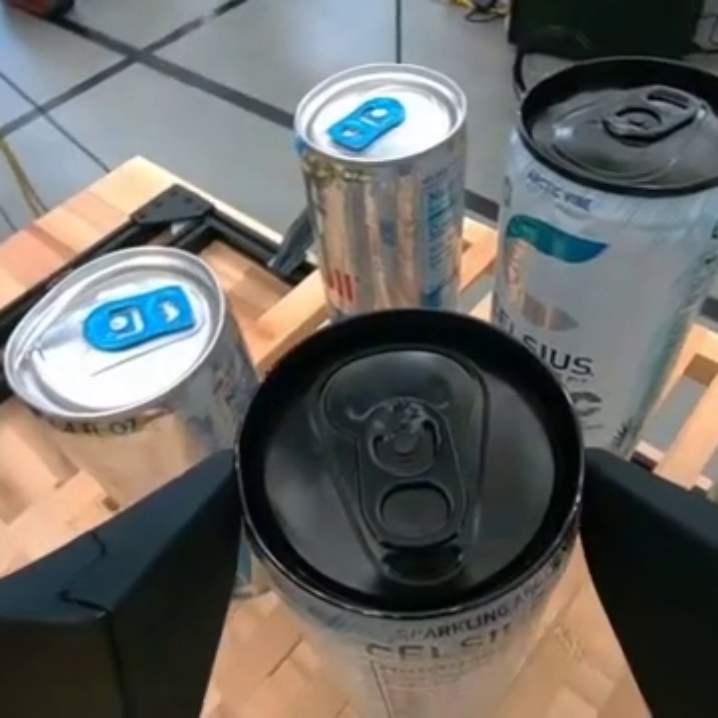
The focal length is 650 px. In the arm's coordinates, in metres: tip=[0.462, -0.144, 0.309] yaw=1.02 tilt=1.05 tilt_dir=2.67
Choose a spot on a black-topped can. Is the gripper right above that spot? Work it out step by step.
Black-topped can: at (413, 497)
Spot straight below the gripper: (416, 471)
Offset right in the image ≈ 0.000 m
Offset up in the image ≈ -0.012 m
Image right, in the arm's axes = (cos(yaw), sin(yaw)) = (cos(1.02), sin(1.02)) = (0.523, 0.852)
Image up, in the arm's axes = (-sin(yaw), cos(yaw)) = (-0.852, 0.523)
Move = offset right × image right + offset up × image up = 0.000 × (0.523, 0.852) + (-0.012) × (-0.852, 0.523) = (0.010, -0.006) m
Goal = tip + move = (0.462, -0.144) + (0.010, -0.006) = (0.472, -0.150) m
Distance to move = √(0.010² + (-0.006)²) = 0.012 m
Lined up (within 0.02 m)? 0.012 < 0.02, so yes
